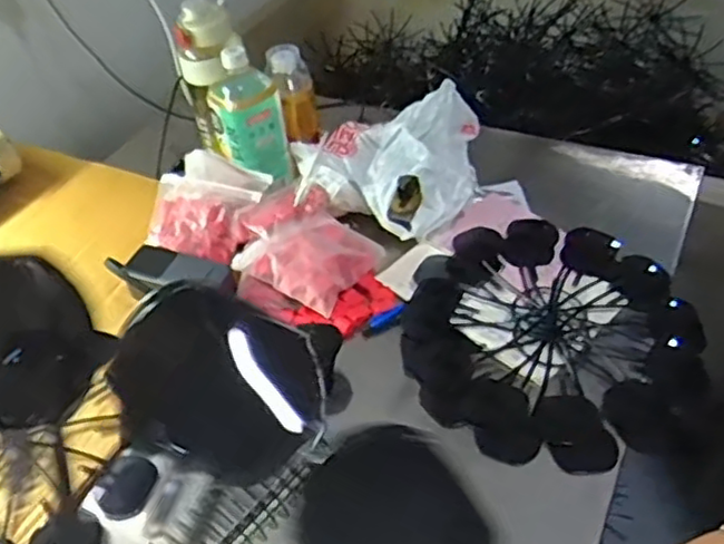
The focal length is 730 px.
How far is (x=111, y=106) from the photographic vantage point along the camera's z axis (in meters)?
1.328

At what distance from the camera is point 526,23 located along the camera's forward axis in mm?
1708

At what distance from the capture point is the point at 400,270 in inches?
36.22

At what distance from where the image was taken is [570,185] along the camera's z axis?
3.601 feet

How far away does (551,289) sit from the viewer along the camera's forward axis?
0.824m

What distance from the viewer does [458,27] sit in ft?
5.542

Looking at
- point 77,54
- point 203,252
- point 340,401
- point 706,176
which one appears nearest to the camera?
point 340,401

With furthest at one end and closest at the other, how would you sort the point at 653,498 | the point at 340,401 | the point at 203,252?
the point at 653,498
the point at 203,252
the point at 340,401

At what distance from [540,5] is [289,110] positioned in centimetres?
104.2

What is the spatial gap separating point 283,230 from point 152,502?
1.131 feet

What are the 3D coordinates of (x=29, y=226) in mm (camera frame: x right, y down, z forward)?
(-456, -62, 995)

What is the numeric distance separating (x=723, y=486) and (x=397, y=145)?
97.9cm

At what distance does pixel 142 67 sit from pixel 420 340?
2.548 ft

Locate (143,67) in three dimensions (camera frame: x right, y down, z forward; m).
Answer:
(-0.388, -0.363, 1.291)

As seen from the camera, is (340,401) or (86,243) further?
(86,243)

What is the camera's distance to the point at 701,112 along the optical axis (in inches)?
61.07

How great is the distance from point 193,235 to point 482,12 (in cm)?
105.9

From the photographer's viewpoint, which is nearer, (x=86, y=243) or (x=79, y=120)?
(x=86, y=243)

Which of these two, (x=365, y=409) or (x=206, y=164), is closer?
(x=206, y=164)

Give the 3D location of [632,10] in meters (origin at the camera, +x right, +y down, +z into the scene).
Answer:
(0.621, -0.601, 1.679)

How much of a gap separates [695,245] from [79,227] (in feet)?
3.154

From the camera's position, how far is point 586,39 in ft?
5.623

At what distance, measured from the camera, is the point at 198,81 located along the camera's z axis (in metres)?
0.963
